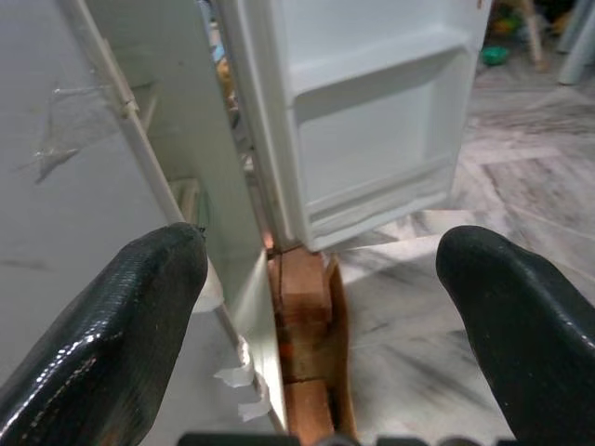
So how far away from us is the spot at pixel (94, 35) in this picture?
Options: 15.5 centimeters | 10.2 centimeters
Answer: 15.5 centimeters
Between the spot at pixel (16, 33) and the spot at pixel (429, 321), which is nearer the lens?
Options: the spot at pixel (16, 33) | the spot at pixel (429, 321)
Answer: the spot at pixel (16, 33)
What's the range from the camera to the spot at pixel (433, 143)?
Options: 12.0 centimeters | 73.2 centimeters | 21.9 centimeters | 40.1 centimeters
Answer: 73.2 centimeters
